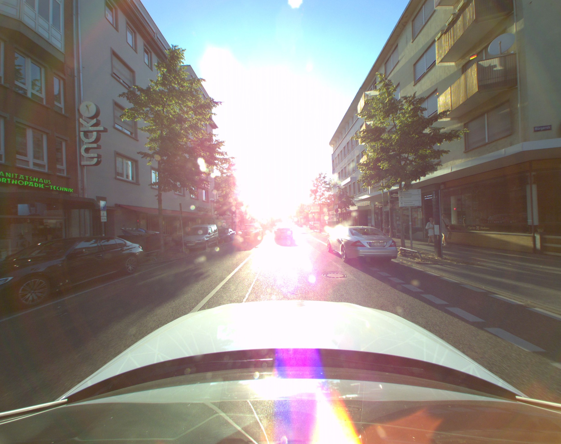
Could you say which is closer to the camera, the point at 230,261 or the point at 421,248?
the point at 230,261

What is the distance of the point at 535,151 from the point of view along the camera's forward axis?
7161mm

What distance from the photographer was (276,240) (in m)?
18.8

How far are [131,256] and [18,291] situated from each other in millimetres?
3239

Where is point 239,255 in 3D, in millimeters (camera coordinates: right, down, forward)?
(-2209, 1690, 10390)

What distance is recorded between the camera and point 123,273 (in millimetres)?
7258

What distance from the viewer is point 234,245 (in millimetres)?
16264

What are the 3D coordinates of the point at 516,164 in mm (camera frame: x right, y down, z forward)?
(9631, -2302, 8730)

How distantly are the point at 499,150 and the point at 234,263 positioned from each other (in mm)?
10620

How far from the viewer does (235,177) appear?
89.1 ft

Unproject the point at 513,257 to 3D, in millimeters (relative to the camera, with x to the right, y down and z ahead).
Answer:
(8672, 1348, 7929)

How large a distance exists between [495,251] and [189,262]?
13379mm

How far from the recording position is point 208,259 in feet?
31.6

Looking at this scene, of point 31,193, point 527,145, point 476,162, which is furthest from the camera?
point 476,162

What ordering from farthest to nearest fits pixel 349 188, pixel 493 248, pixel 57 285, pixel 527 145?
pixel 349 188, pixel 493 248, pixel 527 145, pixel 57 285

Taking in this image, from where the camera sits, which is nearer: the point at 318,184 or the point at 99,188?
the point at 99,188

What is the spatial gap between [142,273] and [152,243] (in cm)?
513

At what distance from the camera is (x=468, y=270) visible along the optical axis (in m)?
6.50

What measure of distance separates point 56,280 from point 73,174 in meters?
7.71

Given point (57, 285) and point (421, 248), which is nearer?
point (57, 285)

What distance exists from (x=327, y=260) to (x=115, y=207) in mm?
12403

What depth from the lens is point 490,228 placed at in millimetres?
9813

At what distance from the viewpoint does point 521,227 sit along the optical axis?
8661mm
